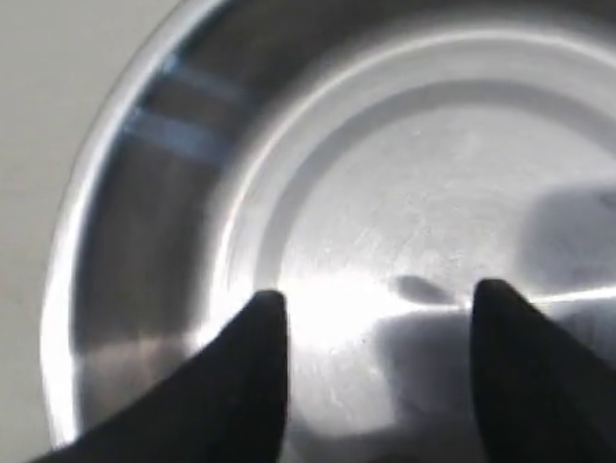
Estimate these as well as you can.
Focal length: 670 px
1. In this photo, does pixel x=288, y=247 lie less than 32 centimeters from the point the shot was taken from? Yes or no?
Yes.
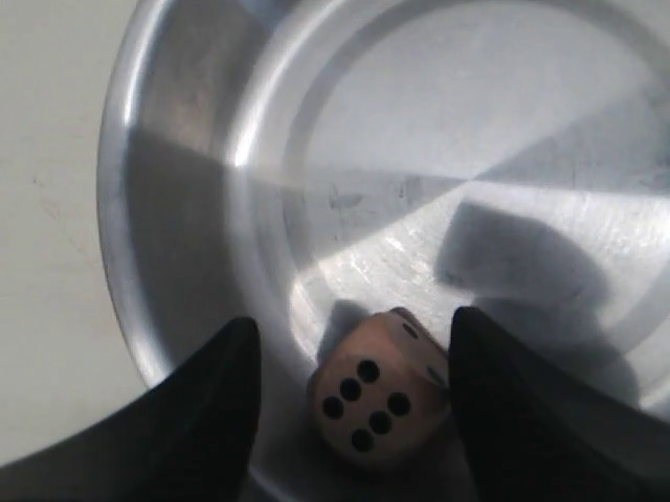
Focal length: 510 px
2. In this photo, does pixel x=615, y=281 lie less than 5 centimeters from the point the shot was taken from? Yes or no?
No.
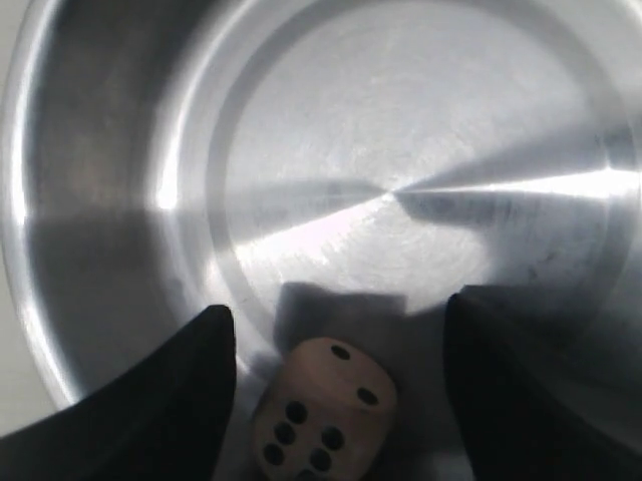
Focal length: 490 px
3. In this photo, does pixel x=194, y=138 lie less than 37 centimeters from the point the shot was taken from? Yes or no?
Yes.
